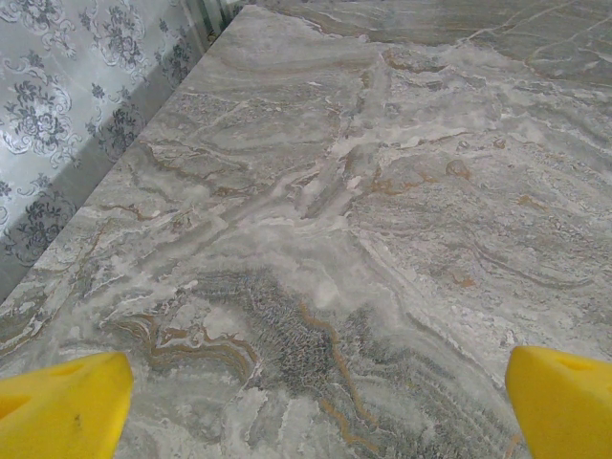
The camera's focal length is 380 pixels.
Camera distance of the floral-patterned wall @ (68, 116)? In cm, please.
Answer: 30 centimeters
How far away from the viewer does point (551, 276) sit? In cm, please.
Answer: 17 centimeters
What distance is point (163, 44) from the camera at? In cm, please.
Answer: 39 centimeters
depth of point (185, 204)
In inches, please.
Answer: 9 inches
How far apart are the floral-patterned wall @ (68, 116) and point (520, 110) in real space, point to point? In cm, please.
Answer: 34 centimeters
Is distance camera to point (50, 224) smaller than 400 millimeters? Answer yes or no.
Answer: yes
